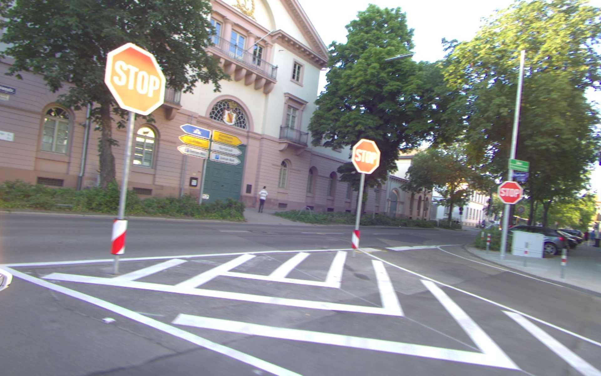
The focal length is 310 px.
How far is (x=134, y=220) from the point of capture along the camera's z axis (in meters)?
10.8

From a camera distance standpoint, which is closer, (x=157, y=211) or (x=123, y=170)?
(x=157, y=211)

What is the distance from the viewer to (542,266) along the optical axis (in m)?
11.8

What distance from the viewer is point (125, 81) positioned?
4.34 metres

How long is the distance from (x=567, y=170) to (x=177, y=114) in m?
27.7

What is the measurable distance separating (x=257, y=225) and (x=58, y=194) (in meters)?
7.85

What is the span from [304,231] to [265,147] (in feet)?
37.0

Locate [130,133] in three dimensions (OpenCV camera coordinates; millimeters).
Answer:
(-9370, -3344, 16905)

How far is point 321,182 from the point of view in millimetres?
29744

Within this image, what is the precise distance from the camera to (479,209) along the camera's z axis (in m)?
70.0

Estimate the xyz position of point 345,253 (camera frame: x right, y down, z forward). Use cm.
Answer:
(129, 164, 923)

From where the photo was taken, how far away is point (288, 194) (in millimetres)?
26101

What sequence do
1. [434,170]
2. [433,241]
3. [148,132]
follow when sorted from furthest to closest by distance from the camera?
[434,170] > [148,132] > [433,241]

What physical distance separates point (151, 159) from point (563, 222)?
65.9 m

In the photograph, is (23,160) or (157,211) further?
(23,160)

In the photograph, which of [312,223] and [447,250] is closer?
[447,250]

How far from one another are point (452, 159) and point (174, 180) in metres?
32.0

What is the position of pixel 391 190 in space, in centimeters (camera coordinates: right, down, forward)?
(1188, -76, 4080)

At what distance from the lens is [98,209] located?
11.3 m

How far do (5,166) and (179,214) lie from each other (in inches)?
327

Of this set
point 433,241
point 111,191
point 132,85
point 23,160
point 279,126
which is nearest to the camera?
point 132,85

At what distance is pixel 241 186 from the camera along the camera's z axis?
76.6ft

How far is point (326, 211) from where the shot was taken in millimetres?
25186
